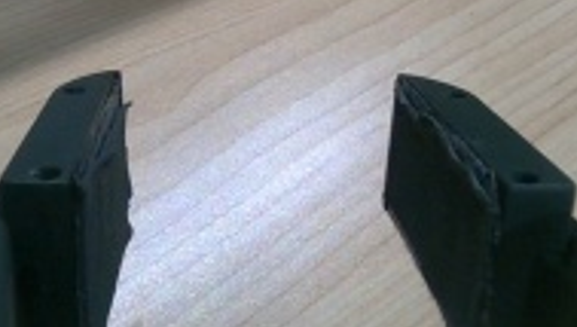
- Is it the table at (288, 47) or the spot at pixel (471, 224) that's closer to the camera?
(A) the spot at pixel (471, 224)
(B) the table at (288, 47)
- (A) the spot at pixel (471, 224)
- In the actual world, the table at (288, 47) is how far from the spot at pixel (227, 50)?
- 2 cm
- The spot at pixel (138, 68) and the spot at pixel (569, 160): which one is nearer to the camera?
(A) the spot at pixel (569, 160)
(B) the spot at pixel (138, 68)
- (B) the spot at pixel (138, 68)
- Which is nearer in depth, the spot at pixel (227, 50) or the spot at pixel (312, 282)?
(A) the spot at pixel (227, 50)
(B) the spot at pixel (312, 282)
- (B) the spot at pixel (312, 282)
